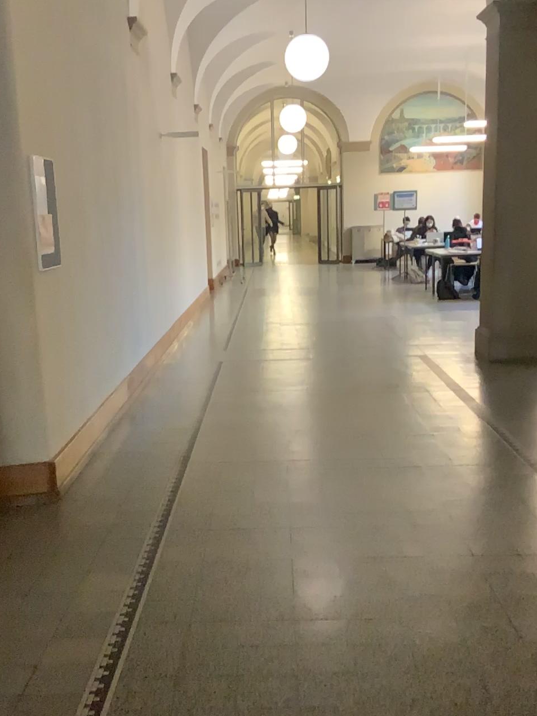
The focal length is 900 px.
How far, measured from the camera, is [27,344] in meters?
4.74

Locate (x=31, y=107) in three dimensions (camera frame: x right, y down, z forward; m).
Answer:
(-1.26, -1.32, 4.80)

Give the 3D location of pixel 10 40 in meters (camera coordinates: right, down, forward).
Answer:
(-1.28, -1.57, 4.49)

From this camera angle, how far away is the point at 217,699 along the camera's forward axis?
280 cm

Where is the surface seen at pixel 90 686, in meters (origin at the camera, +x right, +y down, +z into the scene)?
(-0.58, 1.07, 2.89)

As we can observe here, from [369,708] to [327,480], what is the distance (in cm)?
227

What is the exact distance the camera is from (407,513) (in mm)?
4451

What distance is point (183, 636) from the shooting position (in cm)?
323

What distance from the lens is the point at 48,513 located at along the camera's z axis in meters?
4.56

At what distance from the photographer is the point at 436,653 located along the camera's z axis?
3069 mm

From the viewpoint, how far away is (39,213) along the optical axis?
15.6 ft

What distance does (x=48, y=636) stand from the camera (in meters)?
3.24

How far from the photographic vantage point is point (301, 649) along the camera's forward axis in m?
3.12
